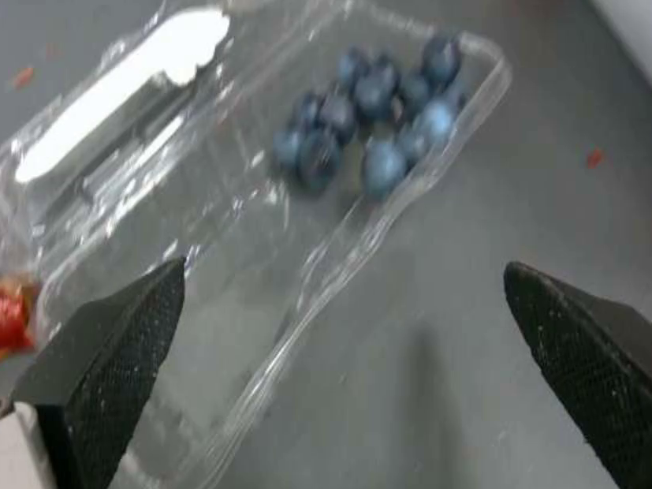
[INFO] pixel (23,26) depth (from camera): 11.1 in
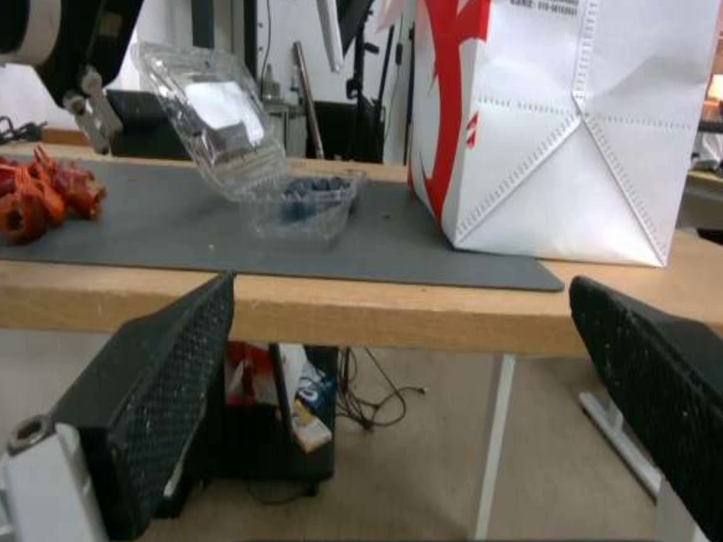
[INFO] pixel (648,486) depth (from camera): 52.7 in
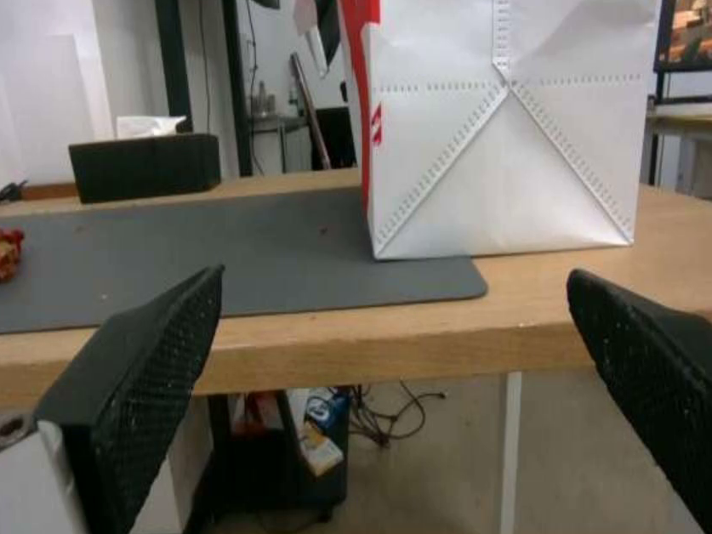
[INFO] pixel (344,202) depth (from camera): 20.8 in
